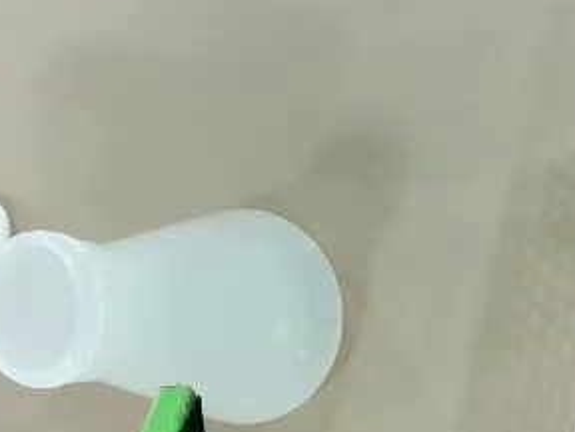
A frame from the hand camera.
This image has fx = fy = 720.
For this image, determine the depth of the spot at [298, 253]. roughly 0.333 m
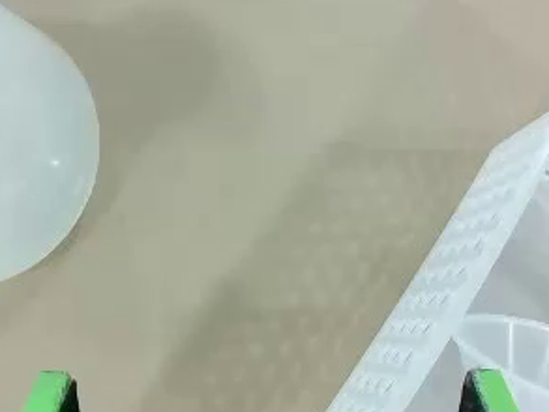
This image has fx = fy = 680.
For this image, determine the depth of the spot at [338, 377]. roughly 0.269 m
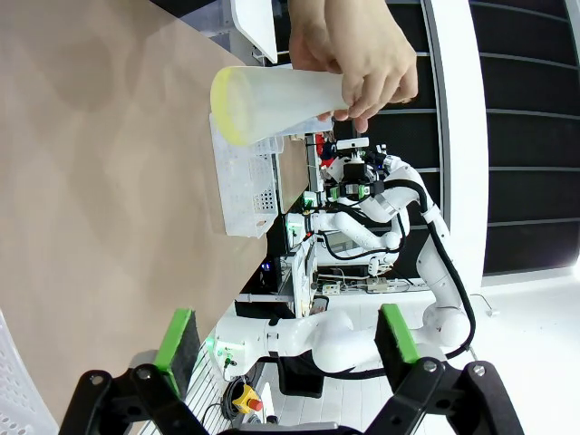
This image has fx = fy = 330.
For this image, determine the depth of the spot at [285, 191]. roughly 1.936 m
